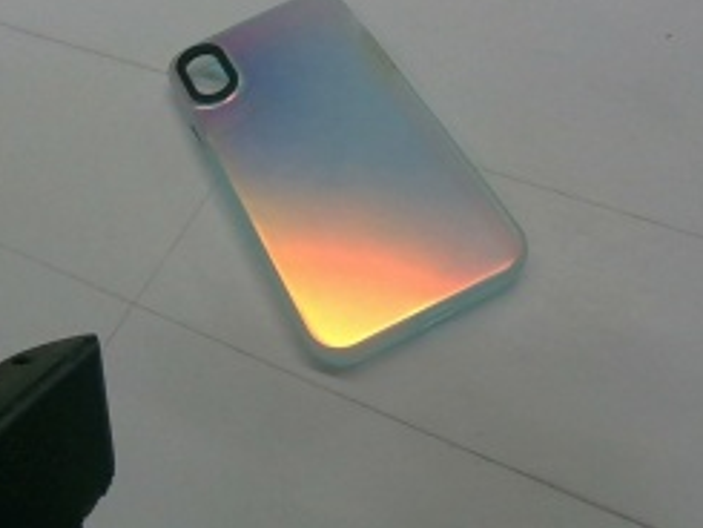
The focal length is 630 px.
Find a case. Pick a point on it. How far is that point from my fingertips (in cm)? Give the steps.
Where the fingertips would meet: pixel (407, 360), depth ≈ 11.2 cm
Case: pixel (348, 176), depth ≈ 21.8 cm
Ahead = object depth - fingertip depth = 21.8 - 11.2 = 10.6 cm
Right of the fingertips ≈ -1.2 cm
Down from the fingertips ≈ -5.8 cm
Distance = √(ahead² + right² + down²) = √(10.6² + (-1.2)² + (-5.8)²) = 12.1 cm
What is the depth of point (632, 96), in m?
0.22
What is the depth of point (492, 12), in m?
0.25
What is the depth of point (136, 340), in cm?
20.1
